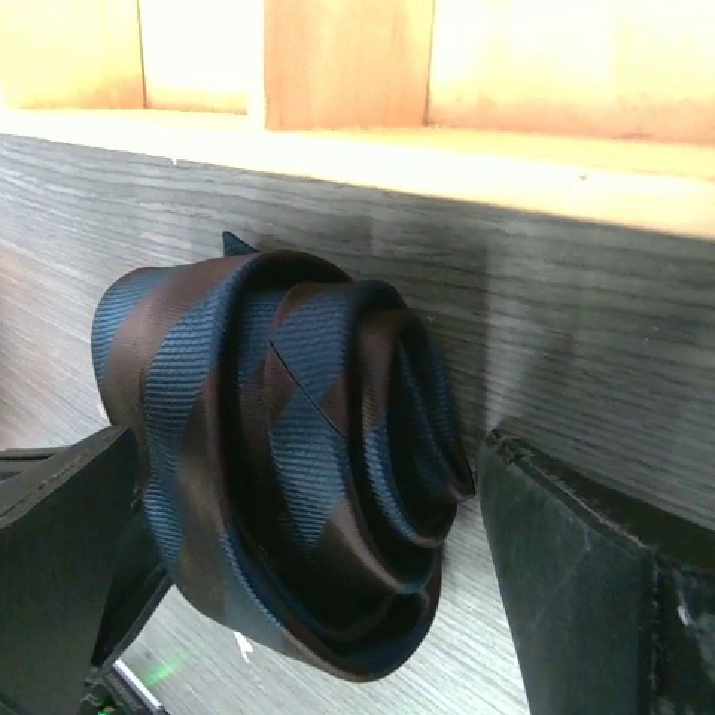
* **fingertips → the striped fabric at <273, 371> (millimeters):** 27
